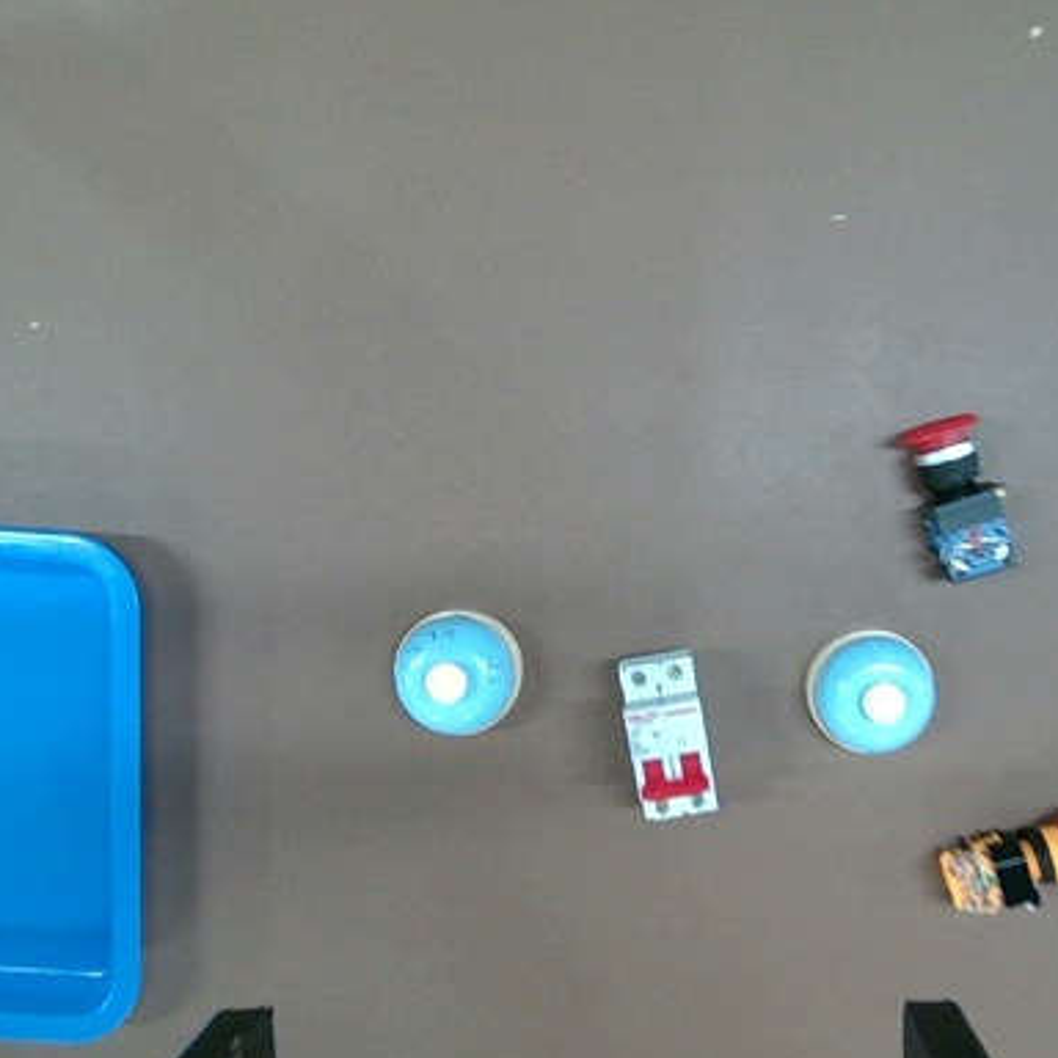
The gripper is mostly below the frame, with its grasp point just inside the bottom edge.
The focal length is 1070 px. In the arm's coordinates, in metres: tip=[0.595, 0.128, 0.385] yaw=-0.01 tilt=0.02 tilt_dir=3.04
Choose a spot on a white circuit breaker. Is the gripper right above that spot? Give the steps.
White circuit breaker: pixel (662, 701)
Spot straight below the gripper: (646, 676)
Offset right in the image ~ 0.007 m
Offset up in the image ~ -0.010 m
Image right, in the arm's axes = (cos(yaw), sin(yaw)) = (cos(-0.01), sin(-0.01)) = (1.000, -0.010)
Image up, in the arm's axes = (-sin(yaw), cos(yaw)) = (0.010, 1.000)
Move = offset right * image right + offset up * image up = 0.007 * (1.000, -0.010) + (-0.010) * (0.010, 1.000) = (0.007, -0.010) m
Target = tip + move = (0.595, 0.128) + (0.007, -0.010) = (0.602, 0.118) m
Length of the move = sqrt(0.007**2 + (-0.010)**2) = 0.012 m
Lined up (within 0.02 m)? 0.012 < 0.02, so yes
